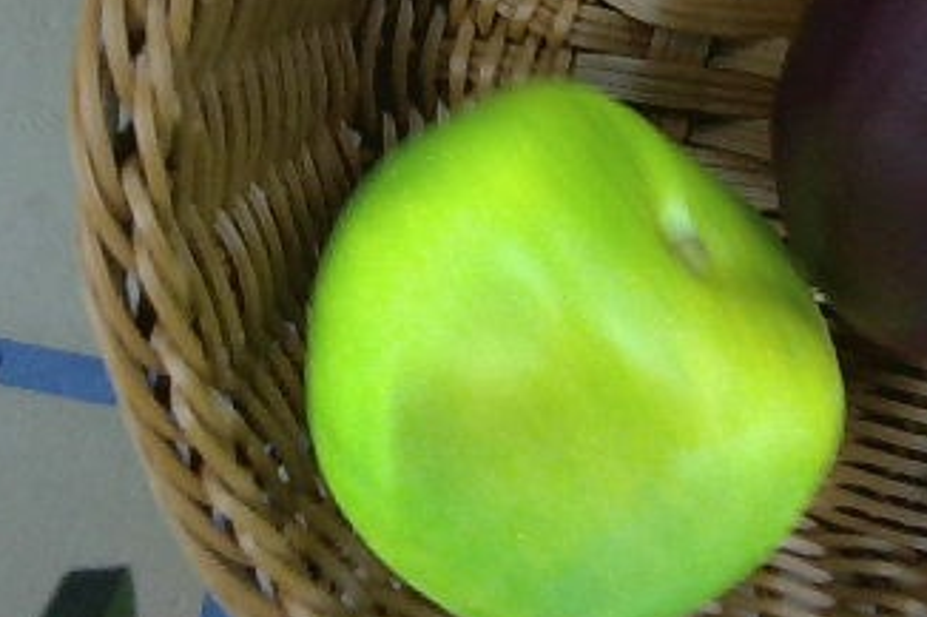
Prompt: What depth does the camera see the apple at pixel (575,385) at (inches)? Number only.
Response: 7.4

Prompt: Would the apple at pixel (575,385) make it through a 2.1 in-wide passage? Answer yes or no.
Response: No.

